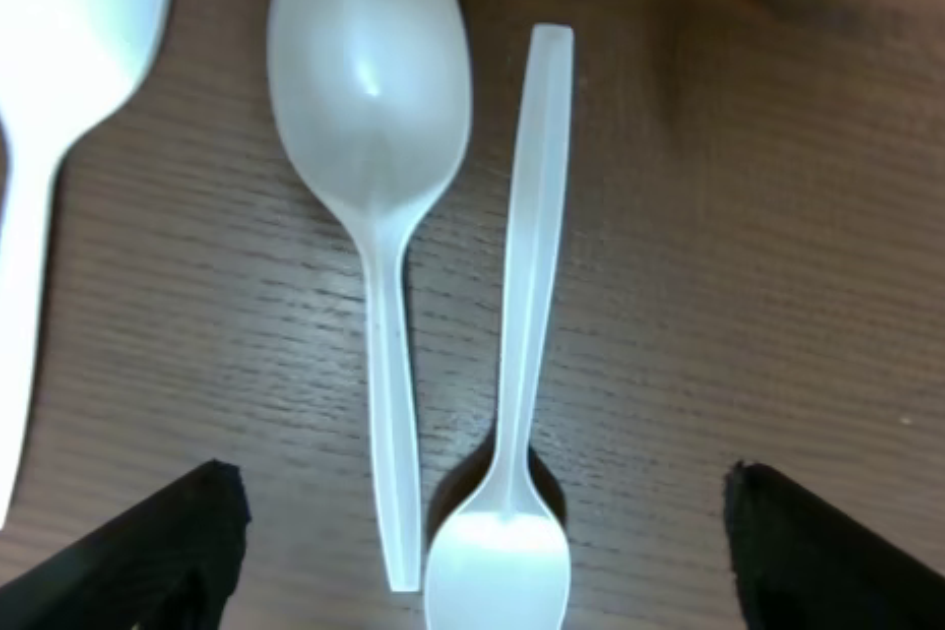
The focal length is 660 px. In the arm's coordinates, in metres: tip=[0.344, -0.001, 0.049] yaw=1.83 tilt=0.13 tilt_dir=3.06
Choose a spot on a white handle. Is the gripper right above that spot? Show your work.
White handle: at (11, 322)
Going straight down, the gripper lands at: (463, 325)
Offset right in the picture ≈ -0.103 m
Offset up in the picture ≈ 0.001 m
Picture right, in the arm's axes = (cos(yaw), sin(yaw)) = (cos(1.83), sin(1.83)) = (-0.256, 0.967)
Picture up, in the arm's axes = (-sin(yaw), cos(yaw)) = (-0.967, -0.256)
Move = offset right · picture right + offset up · picture up = -0.103 · (-0.256, 0.967) + 0.001 · (-0.967, -0.256) = (0.025, -0.100) m
Goal = tip + move = (0.344, -0.001) + (0.025, -0.100) = (0.369, -0.101) m
Distance to move = √(0.025² + (-0.100)²) = 0.103 m
Lined up (within 0.02 m)? 0.103 ≥ 0.02, so no
